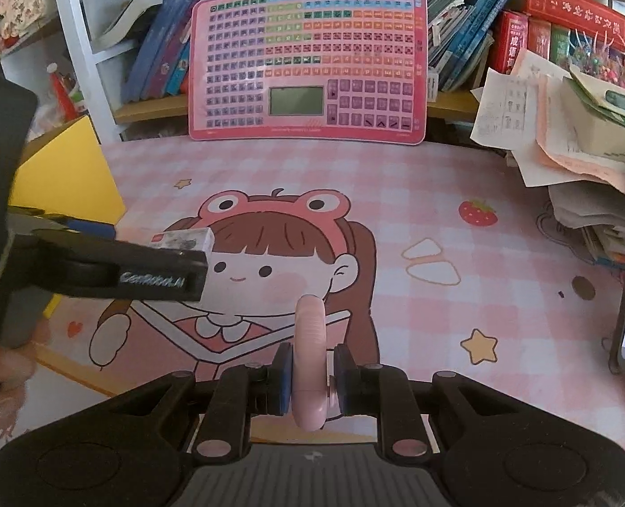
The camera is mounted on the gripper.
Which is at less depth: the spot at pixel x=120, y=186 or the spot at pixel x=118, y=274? The spot at pixel x=118, y=274.
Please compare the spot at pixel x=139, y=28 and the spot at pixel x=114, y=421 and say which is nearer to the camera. The spot at pixel x=114, y=421.
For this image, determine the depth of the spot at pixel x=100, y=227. Around 20.7 centimetres.
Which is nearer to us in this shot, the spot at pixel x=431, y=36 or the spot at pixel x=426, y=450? The spot at pixel x=426, y=450.
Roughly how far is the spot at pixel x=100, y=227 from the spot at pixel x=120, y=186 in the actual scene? Around 20.1 centimetres.
